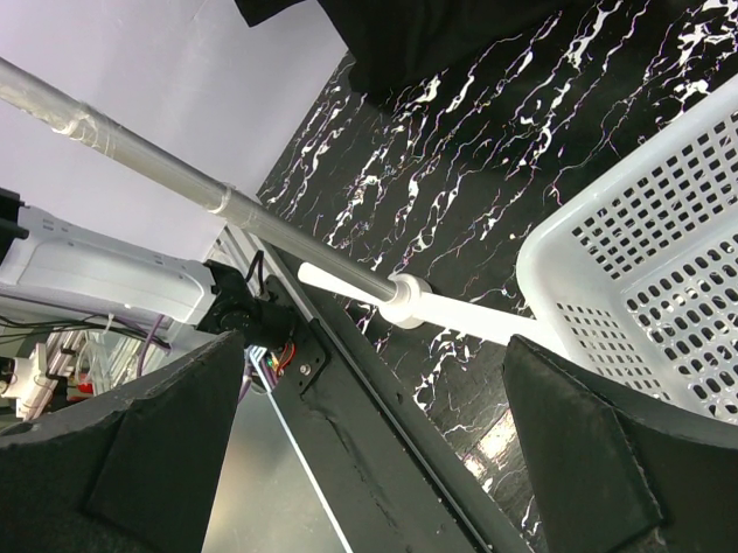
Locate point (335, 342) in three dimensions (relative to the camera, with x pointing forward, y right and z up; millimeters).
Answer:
(590, -43, -85)

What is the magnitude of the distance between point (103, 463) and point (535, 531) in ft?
1.288

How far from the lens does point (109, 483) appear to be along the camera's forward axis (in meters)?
0.076

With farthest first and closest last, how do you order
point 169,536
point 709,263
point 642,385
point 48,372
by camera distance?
point 48,372 > point 709,263 > point 642,385 > point 169,536

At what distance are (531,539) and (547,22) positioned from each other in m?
0.528

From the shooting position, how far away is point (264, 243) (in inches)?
29.89

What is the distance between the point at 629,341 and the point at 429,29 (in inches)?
17.82

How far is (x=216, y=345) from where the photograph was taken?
130mm

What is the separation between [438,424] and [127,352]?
800mm

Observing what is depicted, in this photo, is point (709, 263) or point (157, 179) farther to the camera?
point (709, 263)

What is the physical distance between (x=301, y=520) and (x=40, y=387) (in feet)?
3.602

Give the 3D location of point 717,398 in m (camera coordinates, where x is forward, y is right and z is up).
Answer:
(0.314, 0.245, -0.086)

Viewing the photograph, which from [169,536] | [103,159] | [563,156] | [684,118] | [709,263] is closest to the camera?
[169,536]

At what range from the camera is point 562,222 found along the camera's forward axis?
0.323m

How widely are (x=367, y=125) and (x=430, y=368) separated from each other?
1.236 ft

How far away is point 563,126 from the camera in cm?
46.1

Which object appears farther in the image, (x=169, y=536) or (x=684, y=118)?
(x=684, y=118)

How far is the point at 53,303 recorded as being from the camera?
775 millimetres

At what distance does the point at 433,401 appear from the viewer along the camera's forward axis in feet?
1.540

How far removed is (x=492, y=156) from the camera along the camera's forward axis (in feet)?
1.667

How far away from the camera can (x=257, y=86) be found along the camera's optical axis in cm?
75.0

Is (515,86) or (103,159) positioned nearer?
(515,86)

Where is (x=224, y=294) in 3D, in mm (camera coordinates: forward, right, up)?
(524, -165, -21)
